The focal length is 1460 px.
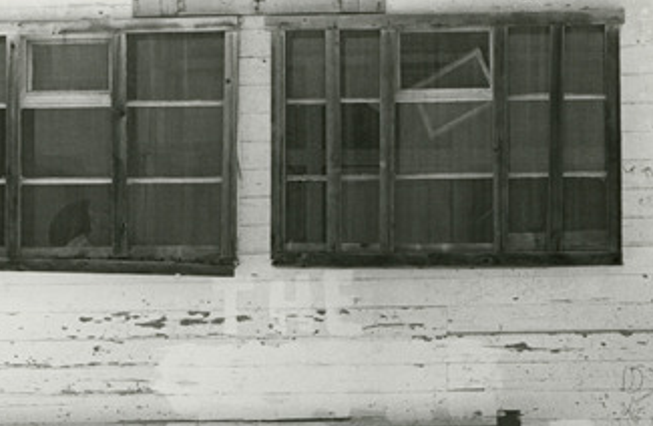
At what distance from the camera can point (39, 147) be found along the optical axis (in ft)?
26.1

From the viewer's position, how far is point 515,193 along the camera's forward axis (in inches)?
299

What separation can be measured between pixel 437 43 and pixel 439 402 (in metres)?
1.88

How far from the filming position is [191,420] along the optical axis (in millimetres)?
7736

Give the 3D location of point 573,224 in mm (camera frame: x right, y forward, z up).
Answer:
(1285, 7559, -56)

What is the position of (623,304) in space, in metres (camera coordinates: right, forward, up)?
(1.54, 7.52, -0.47)

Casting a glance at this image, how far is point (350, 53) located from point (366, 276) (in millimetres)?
1179

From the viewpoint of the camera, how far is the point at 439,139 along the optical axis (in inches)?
302

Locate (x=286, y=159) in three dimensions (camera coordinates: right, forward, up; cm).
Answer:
(-21, 773, 28)

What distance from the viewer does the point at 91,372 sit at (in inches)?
308

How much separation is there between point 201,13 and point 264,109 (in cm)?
62

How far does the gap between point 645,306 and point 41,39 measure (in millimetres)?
3508

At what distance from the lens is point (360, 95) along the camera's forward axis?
774 centimetres

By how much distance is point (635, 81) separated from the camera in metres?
7.57

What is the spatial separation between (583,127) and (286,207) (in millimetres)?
1613

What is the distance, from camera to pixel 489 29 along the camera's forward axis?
7660 millimetres

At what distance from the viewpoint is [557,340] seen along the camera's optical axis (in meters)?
7.54

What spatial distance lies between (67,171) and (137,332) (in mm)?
940
